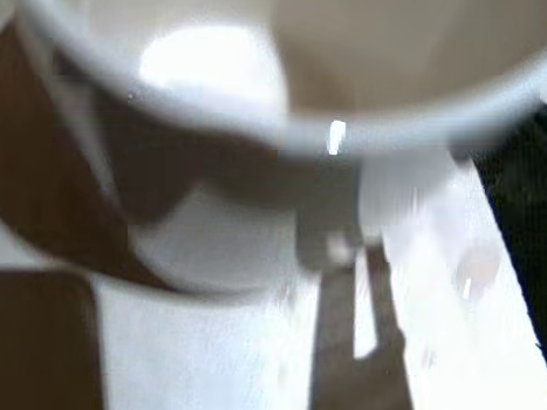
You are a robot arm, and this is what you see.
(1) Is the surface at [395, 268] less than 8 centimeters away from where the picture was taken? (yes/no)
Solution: No.
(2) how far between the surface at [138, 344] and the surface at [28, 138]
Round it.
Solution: Around 6 centimeters.
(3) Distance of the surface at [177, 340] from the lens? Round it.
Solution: 18 centimeters from the camera.
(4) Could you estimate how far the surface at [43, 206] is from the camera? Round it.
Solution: Estimated at 19 centimeters.
